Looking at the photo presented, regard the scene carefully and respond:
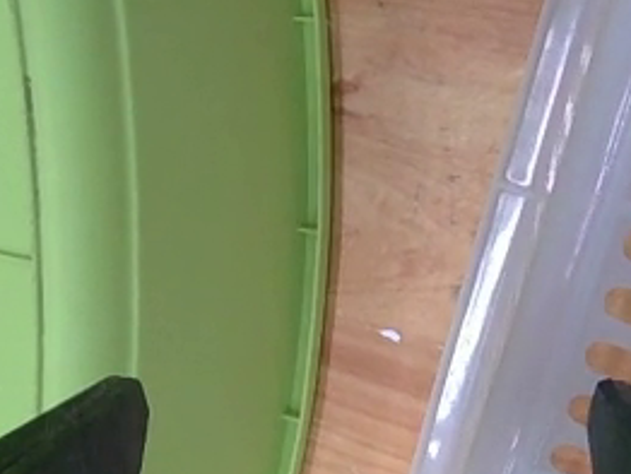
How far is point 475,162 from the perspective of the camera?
0.254 metres

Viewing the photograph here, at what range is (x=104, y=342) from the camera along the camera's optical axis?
0.232m

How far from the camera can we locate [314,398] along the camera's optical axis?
0.952 feet

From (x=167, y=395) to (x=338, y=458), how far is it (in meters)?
0.069

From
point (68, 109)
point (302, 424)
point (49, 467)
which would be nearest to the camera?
point (49, 467)

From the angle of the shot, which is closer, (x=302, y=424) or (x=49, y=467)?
(x=49, y=467)

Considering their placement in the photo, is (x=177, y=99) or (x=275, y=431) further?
(x=275, y=431)

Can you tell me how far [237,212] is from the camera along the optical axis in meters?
0.257

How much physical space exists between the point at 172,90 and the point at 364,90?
0.192ft

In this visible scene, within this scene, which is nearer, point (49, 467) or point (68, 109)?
point (49, 467)

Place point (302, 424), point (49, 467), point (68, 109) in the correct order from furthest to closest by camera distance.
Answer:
point (302, 424), point (68, 109), point (49, 467)

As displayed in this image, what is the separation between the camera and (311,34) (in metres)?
0.269

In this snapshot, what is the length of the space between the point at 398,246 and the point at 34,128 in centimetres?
10.3

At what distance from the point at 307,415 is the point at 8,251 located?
10.4 cm

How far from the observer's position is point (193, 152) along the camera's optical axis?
24.2cm

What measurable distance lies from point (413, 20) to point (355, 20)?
1.7cm

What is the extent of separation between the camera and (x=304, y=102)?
0.274m

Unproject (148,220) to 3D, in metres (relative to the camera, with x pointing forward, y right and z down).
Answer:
(0.234, -0.040, -0.004)

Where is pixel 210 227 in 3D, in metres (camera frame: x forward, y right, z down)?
(0.250, -0.027, -0.002)

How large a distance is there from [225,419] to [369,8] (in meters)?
0.122

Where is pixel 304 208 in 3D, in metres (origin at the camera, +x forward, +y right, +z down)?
(0.278, -0.003, -0.008)

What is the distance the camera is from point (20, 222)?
0.229 metres

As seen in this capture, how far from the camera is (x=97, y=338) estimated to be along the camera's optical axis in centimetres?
23.1
